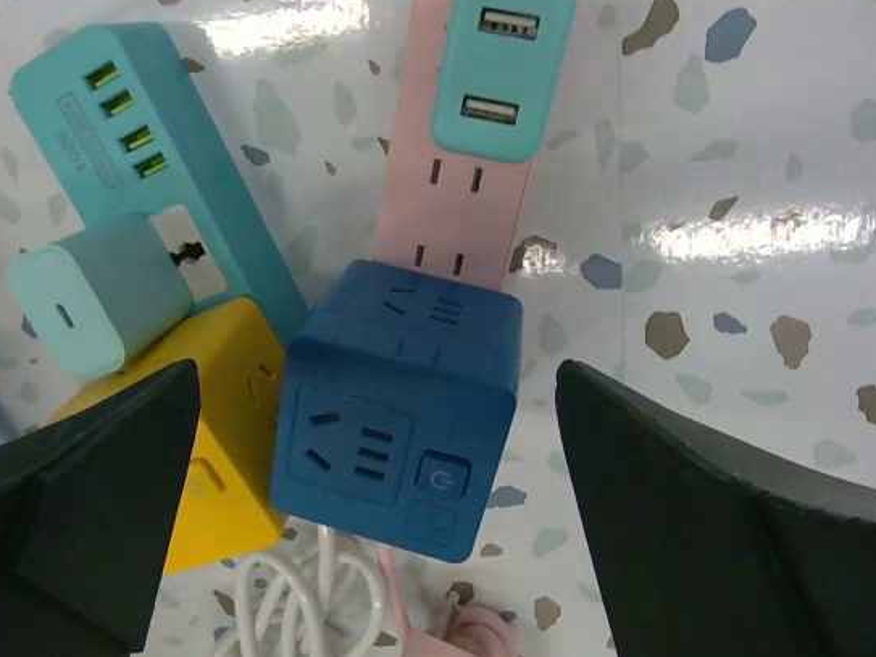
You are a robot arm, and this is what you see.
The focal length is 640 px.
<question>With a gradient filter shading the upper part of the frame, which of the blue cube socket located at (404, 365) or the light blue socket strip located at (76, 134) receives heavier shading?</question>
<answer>the light blue socket strip</answer>
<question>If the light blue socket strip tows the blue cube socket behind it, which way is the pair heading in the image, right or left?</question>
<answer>left</answer>
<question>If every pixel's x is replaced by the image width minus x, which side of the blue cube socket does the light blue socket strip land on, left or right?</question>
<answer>right</answer>
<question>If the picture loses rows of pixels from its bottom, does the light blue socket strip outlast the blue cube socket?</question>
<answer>yes</answer>
